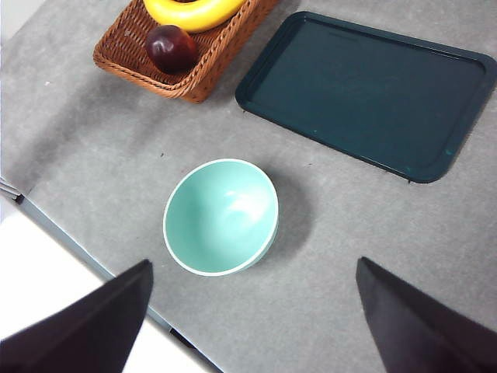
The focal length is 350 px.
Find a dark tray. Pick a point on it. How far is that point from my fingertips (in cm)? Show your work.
Where the fingertips would meet: at (257, 269), depth ≈ 12.3 cm
Dark tray: at (365, 92), depth ≈ 40.5 cm
Ahead = object depth - fingertip depth = 40.5 - 12.3 = 28.2 cm
Right of the fingertips ≈ 12.7 cm
Down from the fingertips ≈ -13.7 cm
Distance = sqrt(ahead^2 + right^2 + down^2) = sqrt(28.2^2 + 12.7^2 + (-13.7)^2) = 33.8 cm
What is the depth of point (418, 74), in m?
0.393
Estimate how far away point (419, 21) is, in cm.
42.4
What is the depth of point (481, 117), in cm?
35.8
